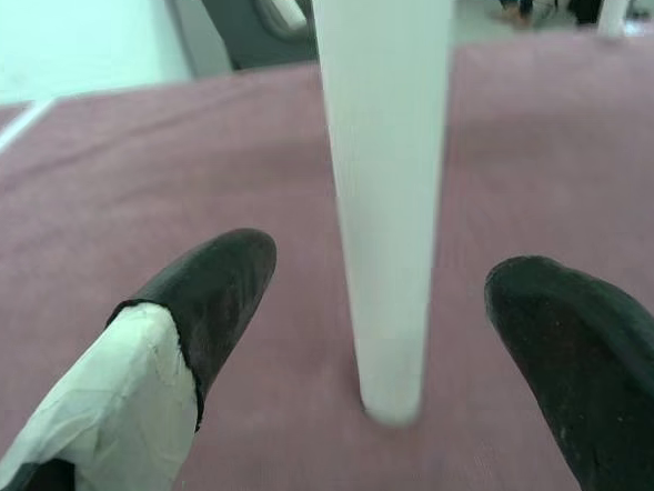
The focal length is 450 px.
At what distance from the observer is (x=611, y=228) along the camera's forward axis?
26.3 cm

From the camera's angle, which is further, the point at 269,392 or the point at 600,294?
the point at 269,392

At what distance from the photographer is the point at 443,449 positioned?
17.3cm

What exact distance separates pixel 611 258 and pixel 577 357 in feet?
0.68

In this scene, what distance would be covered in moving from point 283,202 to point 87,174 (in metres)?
0.21

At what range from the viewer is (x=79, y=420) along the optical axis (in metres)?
0.06

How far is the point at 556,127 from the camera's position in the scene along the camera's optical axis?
1.230ft

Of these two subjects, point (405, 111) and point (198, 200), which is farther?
point (198, 200)

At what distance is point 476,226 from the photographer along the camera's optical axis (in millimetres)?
283

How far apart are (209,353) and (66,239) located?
318 mm

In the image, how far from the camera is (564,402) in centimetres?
7.6

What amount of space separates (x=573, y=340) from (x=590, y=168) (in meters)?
0.29

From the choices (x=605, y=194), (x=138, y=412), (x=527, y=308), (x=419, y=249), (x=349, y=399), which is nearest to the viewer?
(x=138, y=412)

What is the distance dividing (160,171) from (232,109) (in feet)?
0.47

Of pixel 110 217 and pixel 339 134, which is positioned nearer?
pixel 339 134

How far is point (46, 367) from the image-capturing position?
239 mm

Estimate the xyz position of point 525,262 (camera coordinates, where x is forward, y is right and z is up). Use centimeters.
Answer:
(9.1, 4.0, -0.3)

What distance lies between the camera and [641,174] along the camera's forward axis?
0.30m

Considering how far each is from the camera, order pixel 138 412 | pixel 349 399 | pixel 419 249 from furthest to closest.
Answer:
pixel 349 399 > pixel 419 249 > pixel 138 412

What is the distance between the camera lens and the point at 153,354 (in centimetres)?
6.3

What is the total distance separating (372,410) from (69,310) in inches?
7.75

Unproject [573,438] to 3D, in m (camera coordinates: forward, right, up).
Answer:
(0.074, 0.040, -0.032)

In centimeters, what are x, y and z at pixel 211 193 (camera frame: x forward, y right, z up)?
(36.7, -9.2, 4.2)
